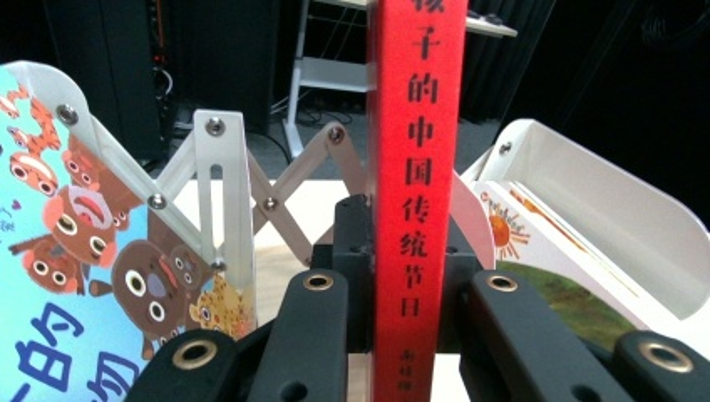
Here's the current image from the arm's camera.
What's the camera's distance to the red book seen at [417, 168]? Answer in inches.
2.4 in
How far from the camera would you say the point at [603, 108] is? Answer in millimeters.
1385 mm
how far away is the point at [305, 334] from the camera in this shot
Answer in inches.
2.4 in
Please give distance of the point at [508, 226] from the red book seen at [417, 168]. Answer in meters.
0.194 m
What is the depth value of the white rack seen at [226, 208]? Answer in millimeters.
198 mm
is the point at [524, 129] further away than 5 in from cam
yep
